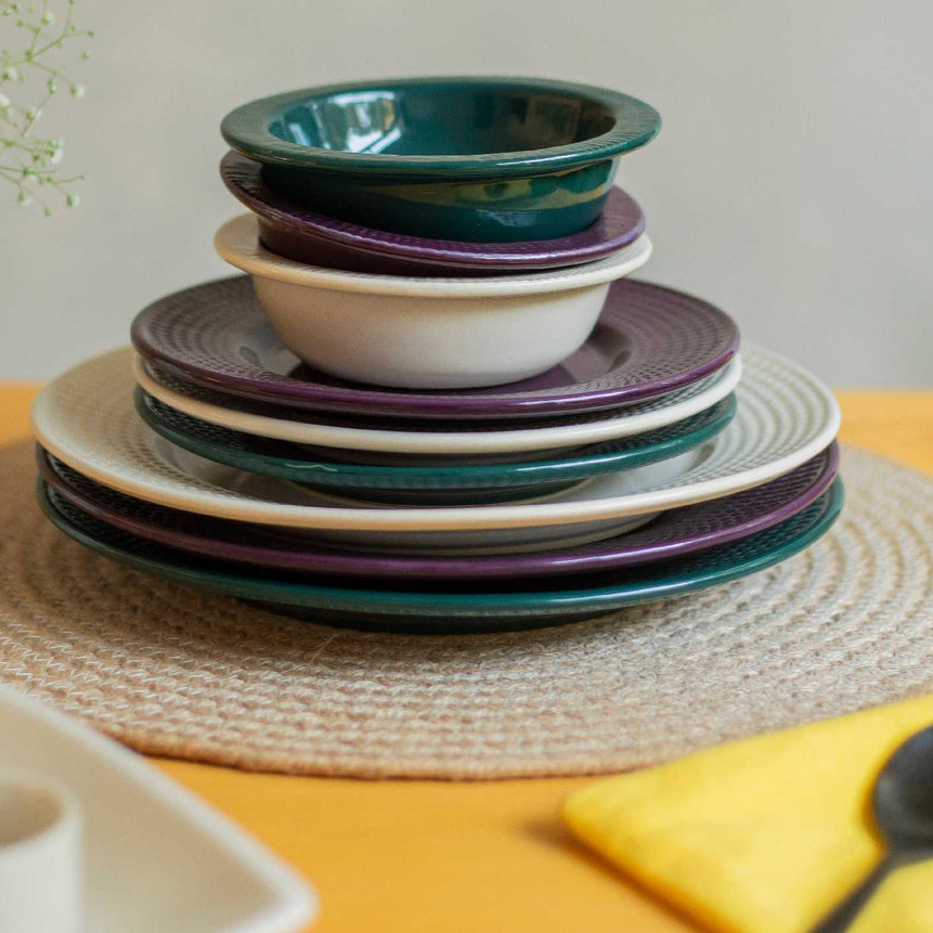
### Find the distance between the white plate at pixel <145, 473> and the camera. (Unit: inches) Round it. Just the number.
29

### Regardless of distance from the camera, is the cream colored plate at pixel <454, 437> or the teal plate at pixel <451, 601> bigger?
teal plate

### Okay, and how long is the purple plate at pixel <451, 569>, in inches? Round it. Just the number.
10

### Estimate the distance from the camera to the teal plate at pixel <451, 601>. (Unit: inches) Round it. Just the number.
27

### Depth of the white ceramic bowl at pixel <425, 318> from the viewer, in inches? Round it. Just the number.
29

